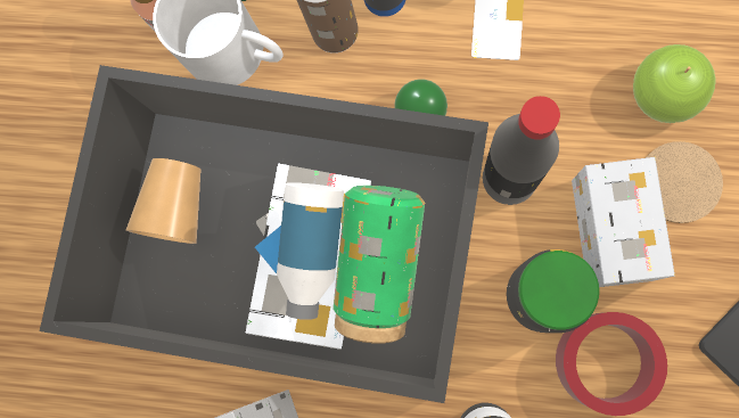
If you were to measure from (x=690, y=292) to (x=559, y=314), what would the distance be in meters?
0.19

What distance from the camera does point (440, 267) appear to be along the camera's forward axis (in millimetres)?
762

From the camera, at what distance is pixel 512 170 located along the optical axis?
628mm

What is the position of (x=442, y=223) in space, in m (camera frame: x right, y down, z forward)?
(0.079, 0.016, 0.770)

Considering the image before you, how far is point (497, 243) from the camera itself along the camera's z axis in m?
0.76

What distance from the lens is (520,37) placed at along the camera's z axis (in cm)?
79.9

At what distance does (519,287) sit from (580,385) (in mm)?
124

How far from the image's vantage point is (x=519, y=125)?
56.2cm

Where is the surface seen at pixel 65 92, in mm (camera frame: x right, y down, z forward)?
(-348, -133, 839)

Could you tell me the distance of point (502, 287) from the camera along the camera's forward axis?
0.76m

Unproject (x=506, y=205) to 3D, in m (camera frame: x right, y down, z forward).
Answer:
(0.149, -0.004, 0.769)

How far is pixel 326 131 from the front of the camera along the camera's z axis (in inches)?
29.98

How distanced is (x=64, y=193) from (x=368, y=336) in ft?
1.31

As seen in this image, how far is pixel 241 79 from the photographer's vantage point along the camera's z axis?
31.99 inches

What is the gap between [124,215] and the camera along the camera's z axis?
2.567 feet
